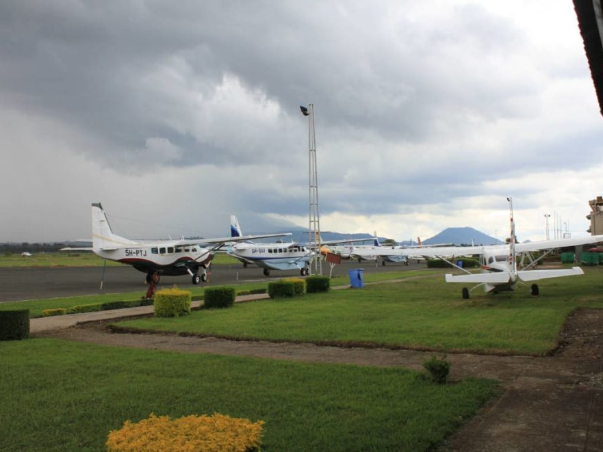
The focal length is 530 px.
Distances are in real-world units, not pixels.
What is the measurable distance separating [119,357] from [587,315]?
40.9 feet

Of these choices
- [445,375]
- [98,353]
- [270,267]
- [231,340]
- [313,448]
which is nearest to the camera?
[313,448]

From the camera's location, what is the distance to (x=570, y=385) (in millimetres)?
7215

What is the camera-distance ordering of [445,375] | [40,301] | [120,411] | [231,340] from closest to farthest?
1. [120,411]
2. [445,375]
3. [231,340]
4. [40,301]

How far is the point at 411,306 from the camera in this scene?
1729 cm

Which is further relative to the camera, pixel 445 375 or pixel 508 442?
pixel 445 375

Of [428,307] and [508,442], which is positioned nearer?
[508,442]

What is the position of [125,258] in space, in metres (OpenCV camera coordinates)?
(-10.42, 1.90, 30.93)

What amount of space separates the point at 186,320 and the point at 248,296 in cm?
771

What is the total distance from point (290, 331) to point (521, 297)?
11410 millimetres

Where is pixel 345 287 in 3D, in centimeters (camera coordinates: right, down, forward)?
(224, 316, 2695)

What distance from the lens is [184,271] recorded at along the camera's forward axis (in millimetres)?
33248

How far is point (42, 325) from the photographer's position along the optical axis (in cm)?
1365

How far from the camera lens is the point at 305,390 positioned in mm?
6983

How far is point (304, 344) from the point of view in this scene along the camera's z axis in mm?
10941

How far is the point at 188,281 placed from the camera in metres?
36.6

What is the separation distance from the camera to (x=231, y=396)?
261 inches

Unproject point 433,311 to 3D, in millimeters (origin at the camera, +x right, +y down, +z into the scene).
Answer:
(3967, 2571, 15854)

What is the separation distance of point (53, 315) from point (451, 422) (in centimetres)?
1406

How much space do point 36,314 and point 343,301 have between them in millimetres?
10280

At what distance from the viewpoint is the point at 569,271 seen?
19238mm

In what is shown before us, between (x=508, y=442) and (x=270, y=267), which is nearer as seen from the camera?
(x=508, y=442)

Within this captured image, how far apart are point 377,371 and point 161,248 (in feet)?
85.0
